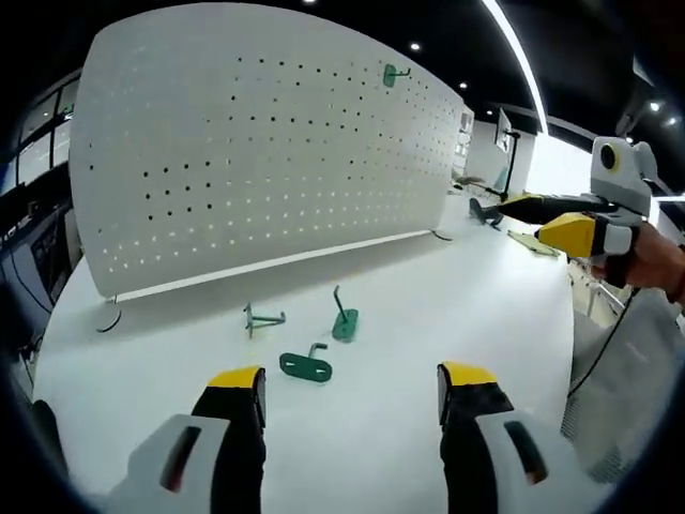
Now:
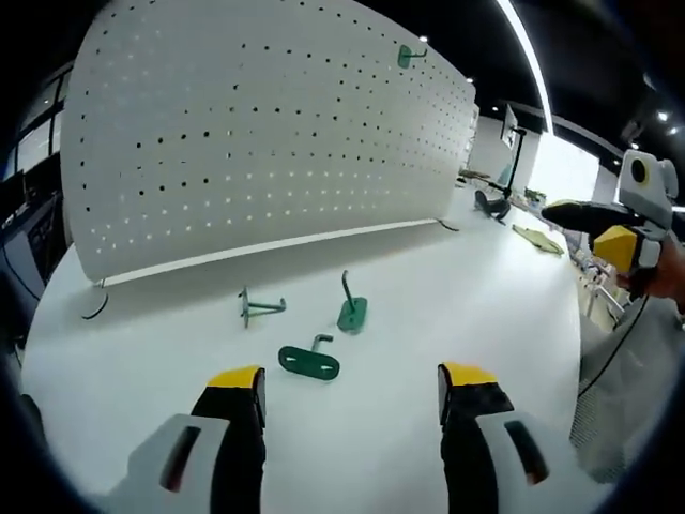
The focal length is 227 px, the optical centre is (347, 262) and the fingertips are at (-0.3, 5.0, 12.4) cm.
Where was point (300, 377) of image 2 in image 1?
[298, 380]
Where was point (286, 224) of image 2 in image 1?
[284, 243]
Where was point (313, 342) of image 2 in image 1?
[310, 350]
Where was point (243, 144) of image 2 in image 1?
[242, 170]
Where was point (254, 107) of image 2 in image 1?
[249, 137]
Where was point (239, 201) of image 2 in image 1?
[240, 224]
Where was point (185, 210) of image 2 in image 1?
[191, 233]
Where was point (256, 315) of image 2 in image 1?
[259, 327]
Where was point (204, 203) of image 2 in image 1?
[208, 226]
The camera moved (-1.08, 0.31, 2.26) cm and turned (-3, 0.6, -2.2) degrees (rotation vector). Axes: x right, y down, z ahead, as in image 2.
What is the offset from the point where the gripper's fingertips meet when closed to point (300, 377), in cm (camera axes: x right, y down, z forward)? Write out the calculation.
Match in image 1: (298, 380)
Lens distortion: too large to triangulate
Estimated depth ≈ 15.0 cm
Right of the camera ≈ -3.5 cm
Down from the camera ≈ 8.5 cm
Offset = (right, down, depth) - fingertips = (-3.5, 8.5, 15.0) - (-0.3, 5.0, 12.4) = (-3.2, 3.5, 2.6) cm
Between the fingers? no
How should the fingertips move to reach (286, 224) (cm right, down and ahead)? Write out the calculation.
Match in image 1: (284, 243)
Lens distortion: small
Without the rotation = (284, 243) rotated by (3, -0.6, 2.2) degrees = (282, 228)
Parallax in x = 282 - 286 = -4 px, too small to triangulate
Estimated depth ≈ 29.3 cm
Right of the camera ≈ -8.2 cm
Down from the camera ≈ -5.1 cm
Offset = (right, down, depth) - fingertips = (-8.2, -5.1, 29.3) - (-0.3, 5.0, 12.4) = (-7.9, -10.1, 16.9) cm
Between the fingers? no
